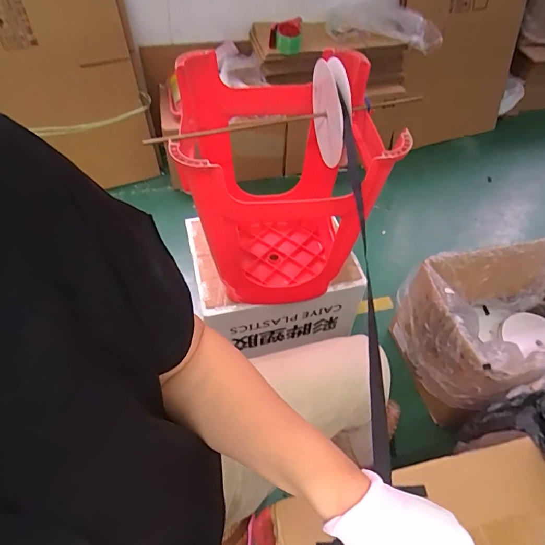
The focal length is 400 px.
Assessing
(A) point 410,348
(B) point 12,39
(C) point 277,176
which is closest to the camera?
(A) point 410,348

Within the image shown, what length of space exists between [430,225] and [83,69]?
1369 millimetres

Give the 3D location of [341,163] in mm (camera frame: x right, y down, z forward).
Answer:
(134, -214, 781)

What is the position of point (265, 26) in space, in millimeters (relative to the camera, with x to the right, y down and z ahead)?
(-23, -877, 1422)

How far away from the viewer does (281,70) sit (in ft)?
4.57

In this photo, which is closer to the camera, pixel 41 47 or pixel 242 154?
pixel 41 47

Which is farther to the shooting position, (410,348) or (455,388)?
(410,348)

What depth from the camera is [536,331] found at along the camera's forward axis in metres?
1.15

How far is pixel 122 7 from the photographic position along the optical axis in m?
1.34

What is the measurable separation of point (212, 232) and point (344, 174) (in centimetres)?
29.0

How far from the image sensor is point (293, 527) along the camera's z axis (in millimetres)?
522

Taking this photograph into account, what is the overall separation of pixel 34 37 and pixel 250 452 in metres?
1.49

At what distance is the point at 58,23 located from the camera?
49.98 inches

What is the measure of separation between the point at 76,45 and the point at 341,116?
107.6 cm

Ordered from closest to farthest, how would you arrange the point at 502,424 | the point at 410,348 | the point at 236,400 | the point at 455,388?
the point at 236,400, the point at 502,424, the point at 455,388, the point at 410,348

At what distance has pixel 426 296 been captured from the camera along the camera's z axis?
984 millimetres

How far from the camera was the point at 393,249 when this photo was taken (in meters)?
1.53

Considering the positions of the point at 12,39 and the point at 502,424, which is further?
the point at 12,39

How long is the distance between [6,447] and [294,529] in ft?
1.50

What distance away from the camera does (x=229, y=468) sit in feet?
1.58

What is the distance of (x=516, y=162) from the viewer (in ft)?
6.25

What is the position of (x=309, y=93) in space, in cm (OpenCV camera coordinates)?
(7.6, -36.8, 82.1)

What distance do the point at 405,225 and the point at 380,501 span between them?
1.38m
